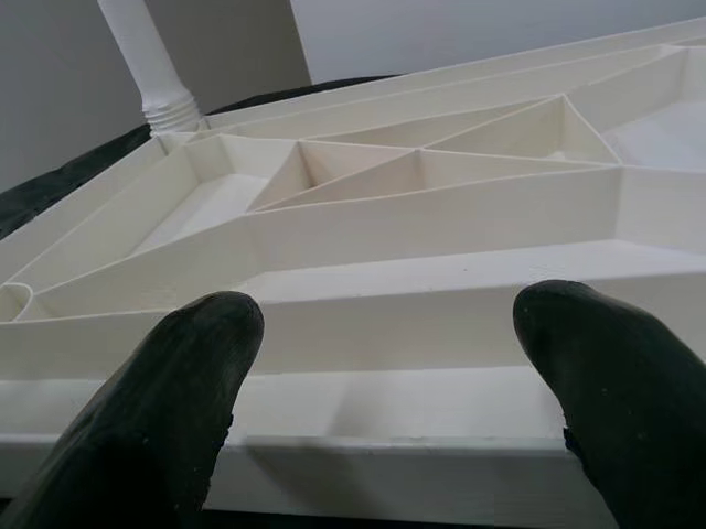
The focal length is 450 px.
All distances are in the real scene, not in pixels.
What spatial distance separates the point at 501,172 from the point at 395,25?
0.371 m

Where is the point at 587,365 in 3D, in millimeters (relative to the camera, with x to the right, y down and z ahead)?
(39, 18, 75)

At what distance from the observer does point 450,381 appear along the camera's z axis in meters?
0.144

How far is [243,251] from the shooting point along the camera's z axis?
0.203m

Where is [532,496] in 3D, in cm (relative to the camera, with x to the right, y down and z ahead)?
(3.7, 4.9, 9.2)

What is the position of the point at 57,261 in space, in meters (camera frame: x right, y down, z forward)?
(-0.142, 0.002, 0.216)

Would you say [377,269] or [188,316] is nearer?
[188,316]

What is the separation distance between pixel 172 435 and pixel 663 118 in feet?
0.895

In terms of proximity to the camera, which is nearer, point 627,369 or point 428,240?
point 627,369

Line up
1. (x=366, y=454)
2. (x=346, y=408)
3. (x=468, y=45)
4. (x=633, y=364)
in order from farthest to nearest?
(x=468, y=45) > (x=346, y=408) > (x=366, y=454) > (x=633, y=364)

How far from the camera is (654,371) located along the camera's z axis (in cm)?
6.3

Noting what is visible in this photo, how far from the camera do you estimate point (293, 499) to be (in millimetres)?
114

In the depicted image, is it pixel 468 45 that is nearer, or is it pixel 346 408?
pixel 346 408

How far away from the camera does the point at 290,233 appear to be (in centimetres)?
19.9

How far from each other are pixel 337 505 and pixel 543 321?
6.9cm

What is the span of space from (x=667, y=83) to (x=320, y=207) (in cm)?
20.2

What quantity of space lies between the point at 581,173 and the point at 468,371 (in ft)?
0.276

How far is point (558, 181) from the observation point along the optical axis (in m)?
0.167

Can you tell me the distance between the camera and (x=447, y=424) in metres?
0.131

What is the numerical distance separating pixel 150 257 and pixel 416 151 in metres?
0.126

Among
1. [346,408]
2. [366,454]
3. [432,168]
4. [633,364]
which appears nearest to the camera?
[633,364]

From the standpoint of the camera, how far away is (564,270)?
0.167 meters

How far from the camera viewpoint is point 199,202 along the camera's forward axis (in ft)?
0.966
